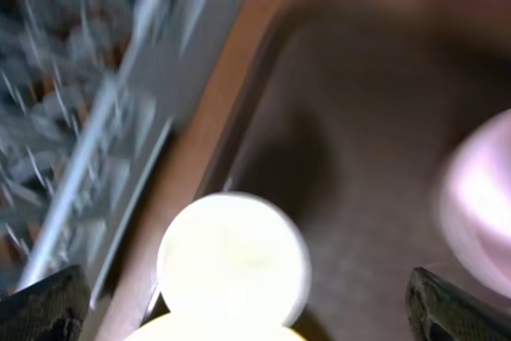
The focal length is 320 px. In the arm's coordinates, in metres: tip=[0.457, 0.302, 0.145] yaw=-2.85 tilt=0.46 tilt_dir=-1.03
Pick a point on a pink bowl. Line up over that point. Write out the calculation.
Pink bowl: pixel (503, 213)
Where the gripper would land: (267, 227)
Gap right in the picture ≈ 0.164 m
Gap up in the picture ≈ 0.013 m
Picture right, in the arm's axes = (cos(yaw), sin(yaw)) = (cos(-2.85), sin(-2.85)) = (-0.958, -0.287)
Picture up, in the arm's axes = (-sin(yaw), cos(yaw)) = (0.287, -0.958)
Move = gap right × picture right + gap up × picture up = 0.164 × (-0.958, -0.287) + 0.013 × (0.287, -0.958) = (-0.153, -0.060) m
Target = tip + move = (0.457, 0.302) + (-0.153, -0.060) = (0.304, 0.242) m
Distance to move = √((-0.153)² + (-0.060)²) = 0.164 m
Lined up to begin with (within 0.02 m)? 0.164 ≥ 0.02, so no
